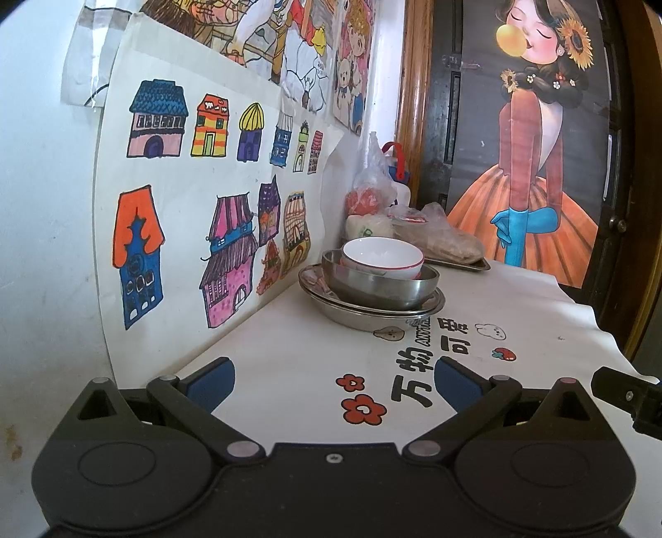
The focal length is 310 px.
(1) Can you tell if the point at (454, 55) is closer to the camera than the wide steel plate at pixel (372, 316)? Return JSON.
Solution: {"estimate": false}
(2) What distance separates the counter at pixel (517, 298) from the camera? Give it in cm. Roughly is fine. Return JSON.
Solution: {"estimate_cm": 45}
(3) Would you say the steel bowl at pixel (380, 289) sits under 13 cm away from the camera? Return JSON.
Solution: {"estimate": false}
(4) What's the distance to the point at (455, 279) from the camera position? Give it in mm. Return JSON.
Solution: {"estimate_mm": 508}
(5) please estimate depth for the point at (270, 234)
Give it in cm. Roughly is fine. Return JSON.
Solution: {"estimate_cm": 32}
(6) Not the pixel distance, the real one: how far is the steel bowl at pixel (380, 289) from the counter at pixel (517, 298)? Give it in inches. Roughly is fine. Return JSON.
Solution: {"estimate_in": 12}
